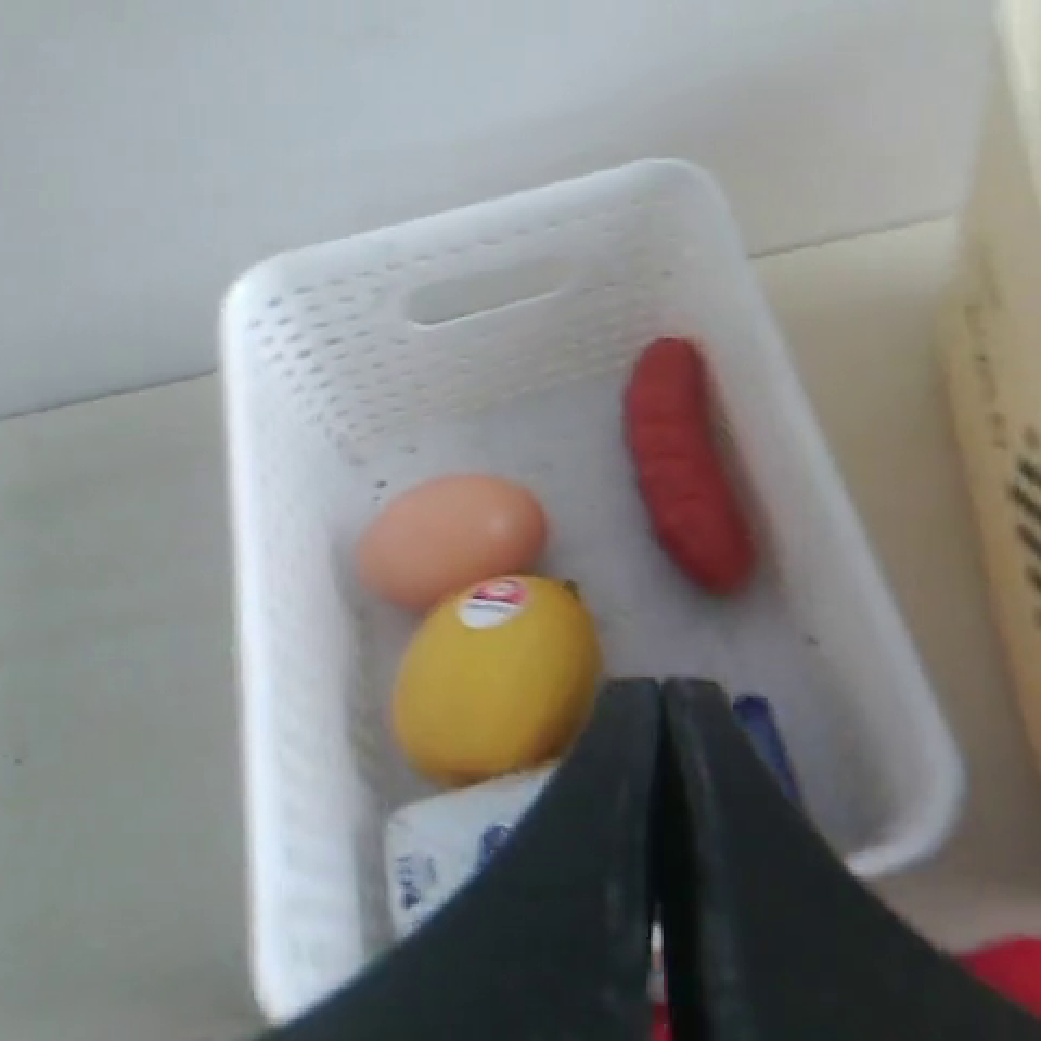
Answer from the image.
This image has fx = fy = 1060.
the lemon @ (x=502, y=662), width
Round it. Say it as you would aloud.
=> Two inches.
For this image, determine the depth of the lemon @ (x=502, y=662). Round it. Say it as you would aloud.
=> Eleven inches.
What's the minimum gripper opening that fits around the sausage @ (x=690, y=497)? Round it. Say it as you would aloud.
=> One inch.
